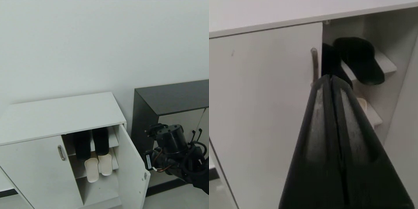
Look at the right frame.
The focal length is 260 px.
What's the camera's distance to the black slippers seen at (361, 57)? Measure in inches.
27.8 in
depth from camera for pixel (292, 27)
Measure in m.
0.432 m
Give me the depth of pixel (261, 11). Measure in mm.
438 mm
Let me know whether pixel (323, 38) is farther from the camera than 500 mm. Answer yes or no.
Yes
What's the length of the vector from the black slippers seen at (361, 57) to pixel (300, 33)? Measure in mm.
304 mm
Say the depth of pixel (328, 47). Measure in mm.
725 mm
